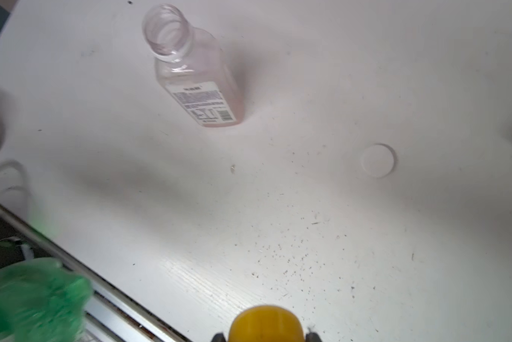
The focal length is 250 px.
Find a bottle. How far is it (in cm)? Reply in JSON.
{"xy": [193, 75], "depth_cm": 23.9}
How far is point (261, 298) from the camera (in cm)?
32.9
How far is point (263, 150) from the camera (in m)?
0.35
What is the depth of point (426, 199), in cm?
31.3
